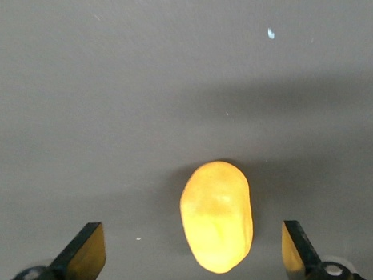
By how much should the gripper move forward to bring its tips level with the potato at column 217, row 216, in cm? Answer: 6.8 cm
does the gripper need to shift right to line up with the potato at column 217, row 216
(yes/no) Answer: yes
